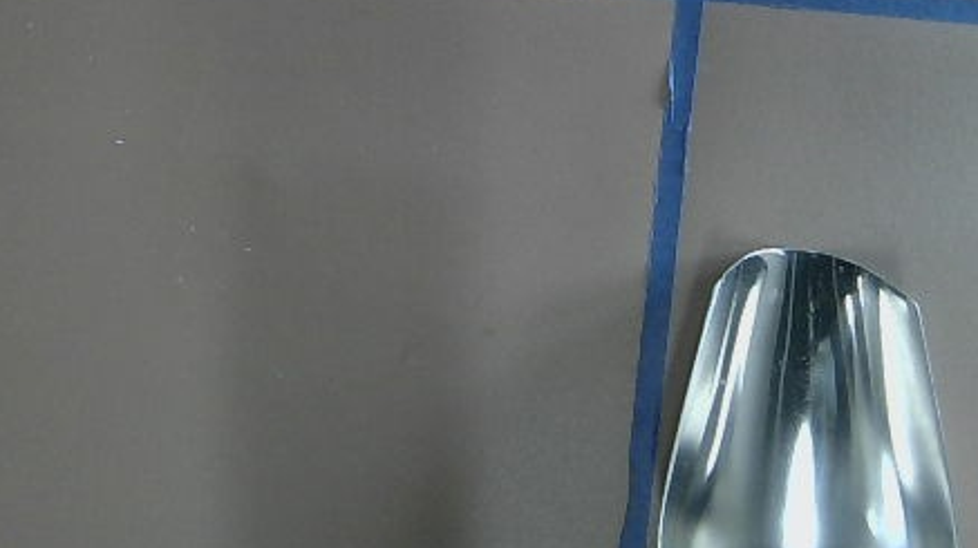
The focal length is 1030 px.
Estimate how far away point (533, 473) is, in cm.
39.3
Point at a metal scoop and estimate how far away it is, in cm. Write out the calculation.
Location: (809, 513)
Opposite edges: (672, 456), (943, 456)
Span in pixels = 943 - 672 = 271 px
Actual span ~ 9.4 cm
Depth = focal length * actual span / span in pixels = 1030 * 9.4 / 271 = 35.7 cm
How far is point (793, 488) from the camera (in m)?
0.36
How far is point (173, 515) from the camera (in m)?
0.40
